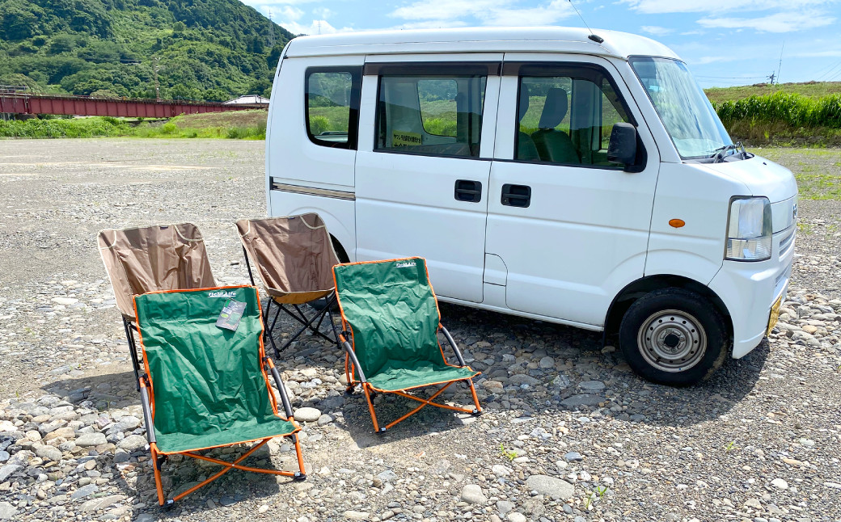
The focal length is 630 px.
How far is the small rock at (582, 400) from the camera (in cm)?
477.3
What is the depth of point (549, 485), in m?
3.71
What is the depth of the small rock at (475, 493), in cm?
362.7
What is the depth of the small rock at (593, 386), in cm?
500.4
